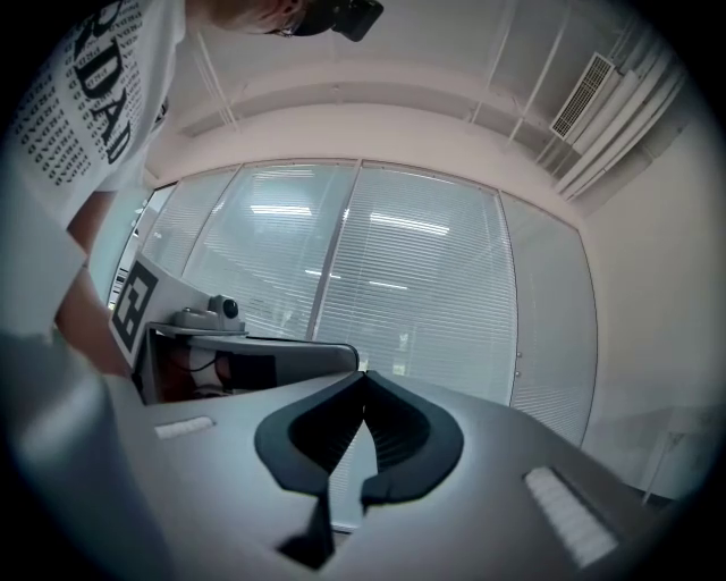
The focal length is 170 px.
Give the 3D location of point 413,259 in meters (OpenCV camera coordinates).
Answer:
(0.243, -0.133, 0.813)

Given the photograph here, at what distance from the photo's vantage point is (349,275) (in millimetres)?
800

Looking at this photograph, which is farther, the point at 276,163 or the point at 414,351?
the point at 276,163

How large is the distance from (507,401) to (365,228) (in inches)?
46.93

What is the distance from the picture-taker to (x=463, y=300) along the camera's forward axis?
0.769m

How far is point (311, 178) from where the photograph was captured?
37.83 inches

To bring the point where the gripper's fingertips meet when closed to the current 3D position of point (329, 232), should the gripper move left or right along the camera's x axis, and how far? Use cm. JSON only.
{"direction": "left", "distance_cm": 17.2}

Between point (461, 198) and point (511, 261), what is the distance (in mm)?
484

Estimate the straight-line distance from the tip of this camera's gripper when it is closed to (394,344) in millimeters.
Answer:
659

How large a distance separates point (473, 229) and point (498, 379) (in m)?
0.821

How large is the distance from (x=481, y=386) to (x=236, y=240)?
5.162 feet

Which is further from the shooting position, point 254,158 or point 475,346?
point 254,158

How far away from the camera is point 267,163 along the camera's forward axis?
102.4 centimetres

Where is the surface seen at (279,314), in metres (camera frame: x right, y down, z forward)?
(-0.407, 0.138, 0.772)

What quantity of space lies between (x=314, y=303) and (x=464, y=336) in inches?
28.54

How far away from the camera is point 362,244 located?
2.742ft

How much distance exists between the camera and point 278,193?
948 millimetres

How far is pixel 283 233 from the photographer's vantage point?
0.874m

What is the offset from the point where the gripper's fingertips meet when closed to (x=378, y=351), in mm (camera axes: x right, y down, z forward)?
(70, 230, 610)

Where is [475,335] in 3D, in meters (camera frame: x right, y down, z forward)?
(0.545, 0.239, 0.730)

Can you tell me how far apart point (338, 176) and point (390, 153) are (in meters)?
0.378

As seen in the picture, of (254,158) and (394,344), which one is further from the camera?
(254,158)

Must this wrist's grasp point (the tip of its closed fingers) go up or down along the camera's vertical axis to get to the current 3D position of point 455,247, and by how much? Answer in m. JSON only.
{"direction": "up", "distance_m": 0.256}

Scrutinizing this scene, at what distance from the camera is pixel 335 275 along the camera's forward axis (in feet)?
2.629

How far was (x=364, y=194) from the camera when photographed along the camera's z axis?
2.998 feet
